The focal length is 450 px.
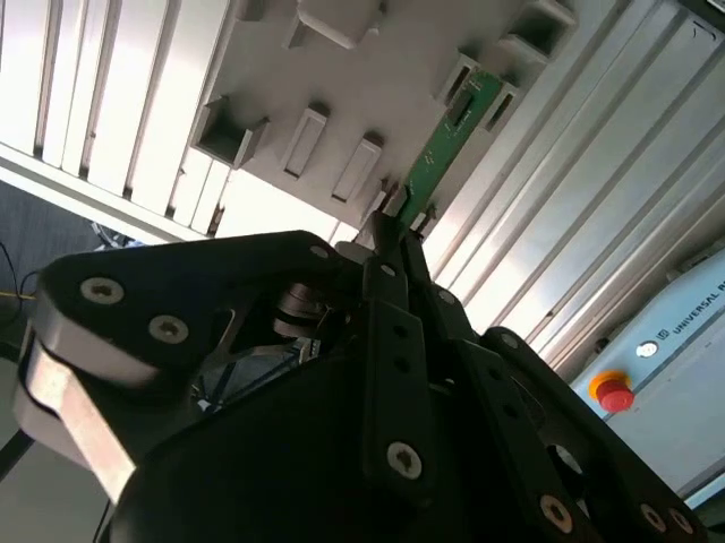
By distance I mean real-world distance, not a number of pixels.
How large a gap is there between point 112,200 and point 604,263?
44.1cm

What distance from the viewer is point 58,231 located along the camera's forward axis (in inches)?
53.36

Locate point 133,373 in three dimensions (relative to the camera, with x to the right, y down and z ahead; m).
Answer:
(-0.035, 0.016, 0.068)

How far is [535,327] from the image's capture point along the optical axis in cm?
43.5

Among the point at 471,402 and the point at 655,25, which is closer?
the point at 471,402

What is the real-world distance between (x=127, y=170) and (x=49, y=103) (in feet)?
0.25

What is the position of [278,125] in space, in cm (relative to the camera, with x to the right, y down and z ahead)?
(-6.4, -11.2, 34.9)

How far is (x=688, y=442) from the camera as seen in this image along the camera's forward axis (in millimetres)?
450

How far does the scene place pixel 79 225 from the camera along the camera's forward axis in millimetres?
1339

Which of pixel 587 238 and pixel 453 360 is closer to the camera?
pixel 453 360

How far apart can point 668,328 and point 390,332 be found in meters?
0.38

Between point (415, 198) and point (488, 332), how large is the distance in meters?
0.06

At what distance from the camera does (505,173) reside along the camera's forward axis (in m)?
0.36

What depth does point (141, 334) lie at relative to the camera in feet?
0.23

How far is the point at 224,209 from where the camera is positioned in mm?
399

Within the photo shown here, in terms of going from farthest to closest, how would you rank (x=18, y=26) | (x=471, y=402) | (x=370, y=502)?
(x=18, y=26), (x=471, y=402), (x=370, y=502)

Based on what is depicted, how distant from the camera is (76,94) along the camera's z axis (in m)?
0.36

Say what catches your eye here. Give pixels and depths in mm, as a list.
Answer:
- grey holder tray (374,79): 328 mm
- ram (450,138): 158 mm
